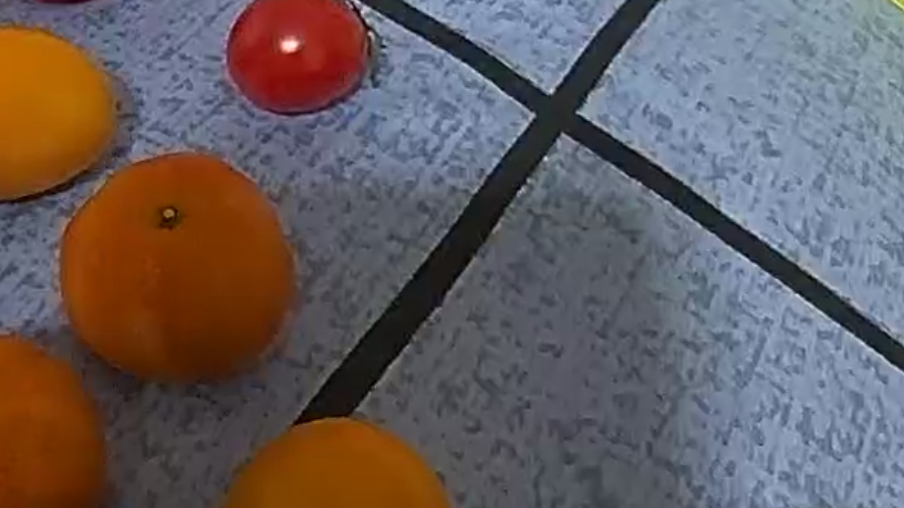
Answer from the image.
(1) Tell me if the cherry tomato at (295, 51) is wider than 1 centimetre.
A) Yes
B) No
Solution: A) Yes
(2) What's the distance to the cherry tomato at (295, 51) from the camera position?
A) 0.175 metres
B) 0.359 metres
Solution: A) 0.175 metres
